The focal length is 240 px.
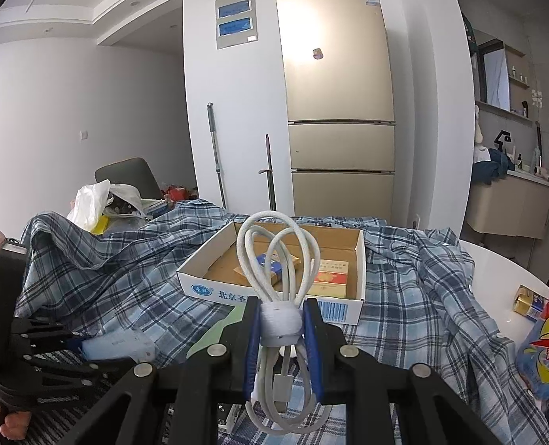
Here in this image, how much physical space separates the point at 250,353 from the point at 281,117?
68.15 inches

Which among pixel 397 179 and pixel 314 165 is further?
pixel 397 179

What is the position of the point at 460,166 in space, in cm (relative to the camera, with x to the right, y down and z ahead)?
(100.2, -33.2, 101.1)

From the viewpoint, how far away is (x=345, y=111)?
3.418 ft

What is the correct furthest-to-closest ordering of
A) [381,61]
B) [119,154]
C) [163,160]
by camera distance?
[163,160]
[119,154]
[381,61]

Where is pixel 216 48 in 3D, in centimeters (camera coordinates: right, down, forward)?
(-45.3, -136.8, 149.8)

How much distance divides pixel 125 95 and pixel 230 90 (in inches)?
70.33

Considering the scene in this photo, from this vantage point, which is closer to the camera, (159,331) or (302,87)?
(159,331)

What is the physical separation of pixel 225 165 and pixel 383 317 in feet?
5.88

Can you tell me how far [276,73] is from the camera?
1.49 metres

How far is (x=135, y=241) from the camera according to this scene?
42.6 cm

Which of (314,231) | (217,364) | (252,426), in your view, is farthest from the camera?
(314,231)

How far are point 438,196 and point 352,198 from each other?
512mm

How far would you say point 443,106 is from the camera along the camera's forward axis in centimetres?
92.9

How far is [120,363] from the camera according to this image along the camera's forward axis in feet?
0.51

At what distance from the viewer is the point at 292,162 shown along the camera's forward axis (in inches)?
47.89

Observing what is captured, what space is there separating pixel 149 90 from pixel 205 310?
11.539 feet

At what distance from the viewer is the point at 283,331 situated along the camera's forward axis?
0.10 m

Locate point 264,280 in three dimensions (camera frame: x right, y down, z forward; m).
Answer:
(-0.005, 0.028, 0.117)

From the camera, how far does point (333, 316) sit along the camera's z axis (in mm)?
255

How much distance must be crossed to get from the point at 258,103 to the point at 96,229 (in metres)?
1.49

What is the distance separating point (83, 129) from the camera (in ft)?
6.02

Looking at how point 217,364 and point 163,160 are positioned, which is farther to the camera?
point 163,160
